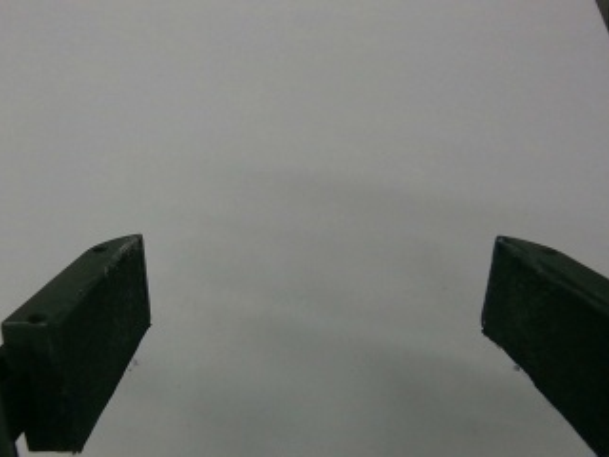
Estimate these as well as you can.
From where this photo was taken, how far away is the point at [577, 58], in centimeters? 22.8 cm.
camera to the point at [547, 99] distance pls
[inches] The depth is 8.1 in.
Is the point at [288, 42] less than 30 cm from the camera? Yes.
